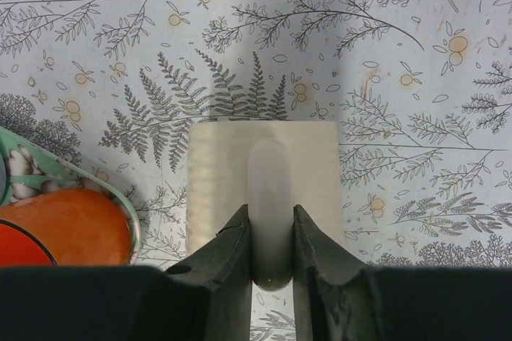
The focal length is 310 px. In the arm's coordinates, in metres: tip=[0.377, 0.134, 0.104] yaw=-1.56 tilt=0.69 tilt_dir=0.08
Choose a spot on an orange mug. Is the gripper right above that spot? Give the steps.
Orange mug: pixel (69, 217)
Spot straight below the gripper: (273, 210)
Gap right in the picture ≈ -0.139 m
Gap up in the picture ≈ -0.020 m
Picture right, in the arm's axes = (cos(yaw), sin(yaw)) = (cos(-1.56), sin(-1.56)) = (0.011, -1.000)
Picture up, in the arm's axes = (-sin(yaw), cos(yaw)) = (1.000, 0.011)
Move = gap right · picture right + gap up · picture up = -0.139 · (0.011, -1.000) + (-0.020) · (1.000, 0.011) = (-0.022, 0.139) m
Target = tip + move = (0.377, 0.134) + (-0.022, 0.139) = (0.355, 0.273) m
Length of the move = √((-0.022)² + 0.139²) = 0.141 m
Lined up (within 0.02 m)? 0.141 ≥ 0.02, so no
